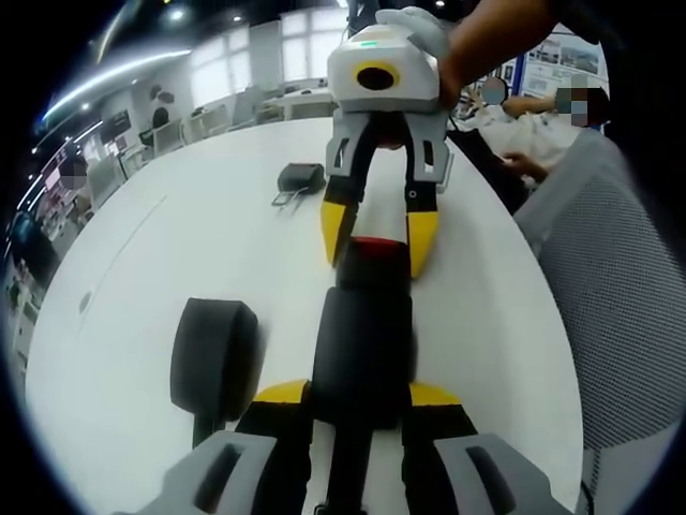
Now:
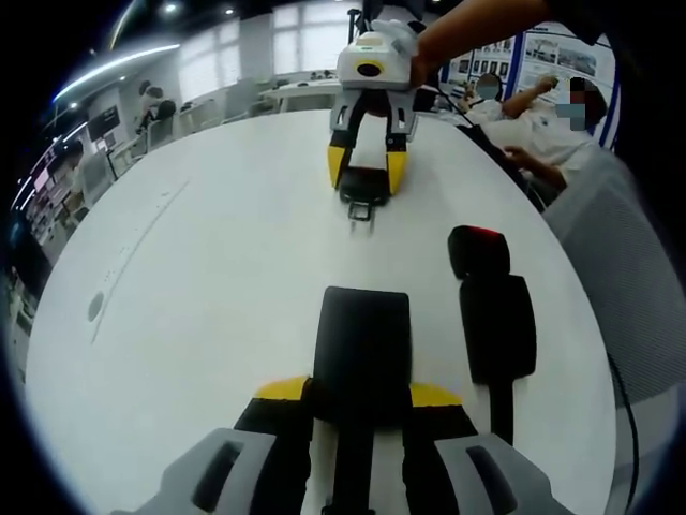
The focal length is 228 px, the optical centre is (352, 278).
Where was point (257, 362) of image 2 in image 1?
[163, 344]
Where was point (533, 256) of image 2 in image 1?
[479, 261]
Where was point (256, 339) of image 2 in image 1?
[167, 326]
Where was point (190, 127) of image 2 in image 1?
[201, 132]
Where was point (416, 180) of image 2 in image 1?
hidden
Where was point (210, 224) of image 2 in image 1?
[168, 233]
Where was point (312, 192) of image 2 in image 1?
[249, 202]
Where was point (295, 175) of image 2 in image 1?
[244, 186]
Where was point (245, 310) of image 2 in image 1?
[167, 304]
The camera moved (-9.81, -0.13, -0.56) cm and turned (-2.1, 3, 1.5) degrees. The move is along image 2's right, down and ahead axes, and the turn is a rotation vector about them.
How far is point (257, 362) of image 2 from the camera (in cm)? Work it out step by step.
In image 1: (163, 344)
Lens distortion: too large to triangulate
Depth: about 13.2 cm
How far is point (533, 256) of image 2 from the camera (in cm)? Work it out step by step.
In image 1: (479, 261)
Lens distortion: too large to triangulate
Depth: about 20.0 cm
